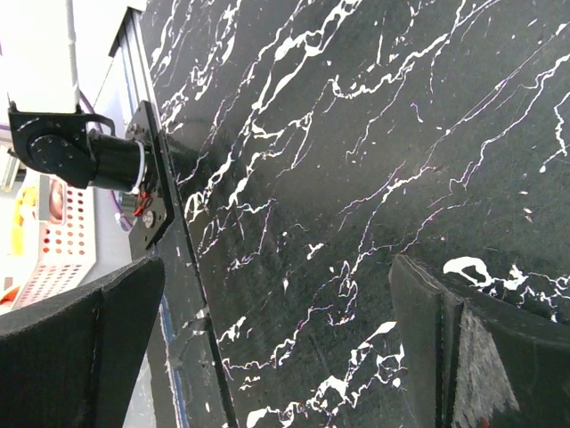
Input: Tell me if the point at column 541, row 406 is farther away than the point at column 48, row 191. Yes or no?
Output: no
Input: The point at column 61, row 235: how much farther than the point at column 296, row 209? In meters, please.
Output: 0.320 m
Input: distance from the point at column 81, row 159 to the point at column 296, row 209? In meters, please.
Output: 0.260 m
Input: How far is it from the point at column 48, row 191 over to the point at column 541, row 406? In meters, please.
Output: 0.682 m
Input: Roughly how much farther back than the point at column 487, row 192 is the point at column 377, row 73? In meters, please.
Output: 0.057 m
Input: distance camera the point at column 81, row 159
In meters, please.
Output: 0.400 m
